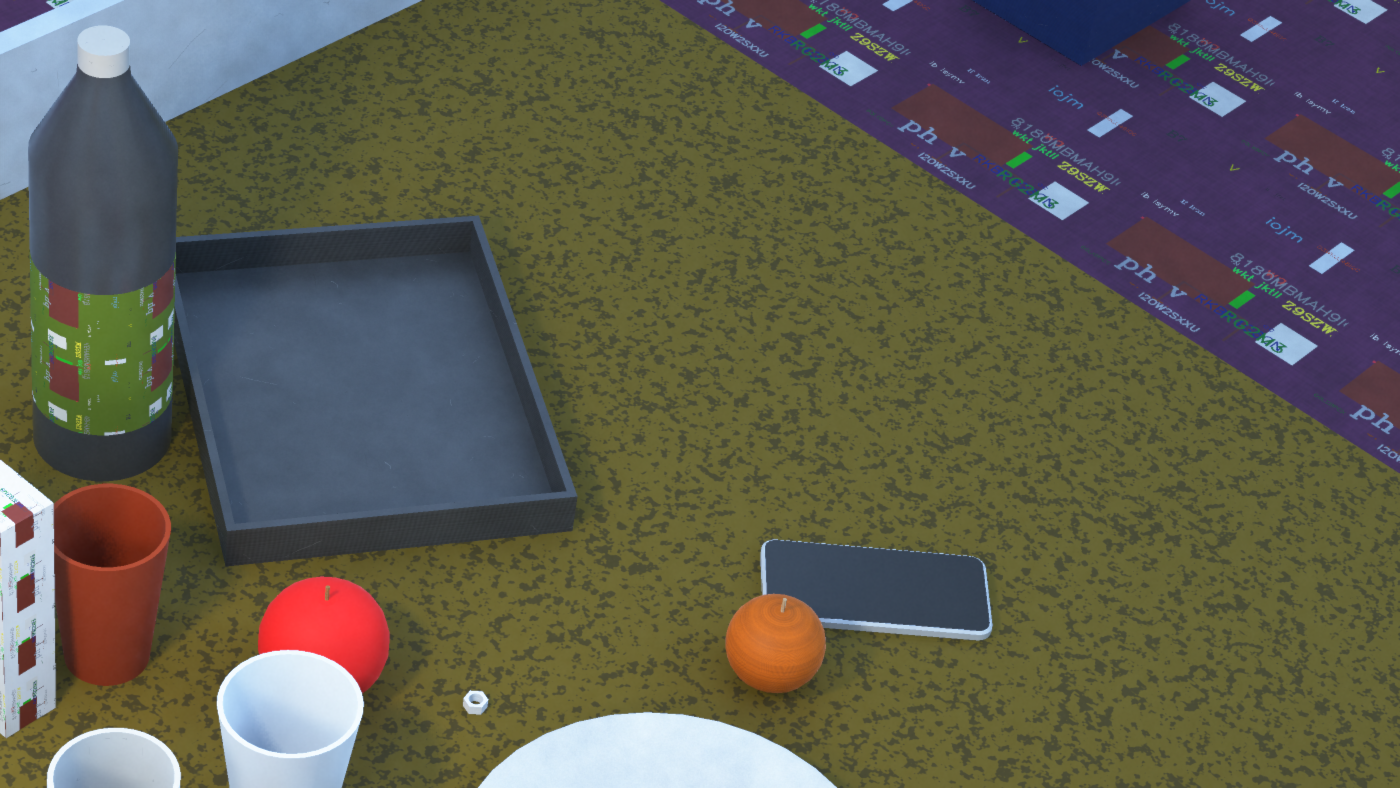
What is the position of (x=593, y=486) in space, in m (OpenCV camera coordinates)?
(-0.070, 0.060, 2.010)

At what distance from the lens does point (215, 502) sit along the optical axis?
1.931 meters

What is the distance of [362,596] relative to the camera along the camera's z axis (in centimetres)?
181.7

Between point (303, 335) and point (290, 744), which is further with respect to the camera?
point (303, 335)

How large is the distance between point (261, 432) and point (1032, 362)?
546mm

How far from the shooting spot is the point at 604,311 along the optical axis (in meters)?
2.144

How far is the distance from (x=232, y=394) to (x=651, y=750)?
0.405 metres

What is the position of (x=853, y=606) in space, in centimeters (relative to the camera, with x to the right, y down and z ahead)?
(9.7, 13.5, 194.7)

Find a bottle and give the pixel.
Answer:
(102,269)

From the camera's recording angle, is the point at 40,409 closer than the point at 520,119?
Yes

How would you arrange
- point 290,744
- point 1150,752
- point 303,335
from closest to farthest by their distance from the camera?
point 290,744, point 1150,752, point 303,335

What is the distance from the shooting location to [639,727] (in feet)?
5.996

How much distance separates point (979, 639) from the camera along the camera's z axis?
6.391 ft

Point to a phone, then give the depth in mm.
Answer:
(882, 588), 1962 mm

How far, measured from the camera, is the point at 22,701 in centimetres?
177.8

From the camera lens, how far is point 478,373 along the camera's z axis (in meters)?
2.074

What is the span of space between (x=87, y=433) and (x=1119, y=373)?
72.2 cm

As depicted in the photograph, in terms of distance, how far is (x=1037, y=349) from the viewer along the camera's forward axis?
2.175 m

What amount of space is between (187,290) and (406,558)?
28.8 cm
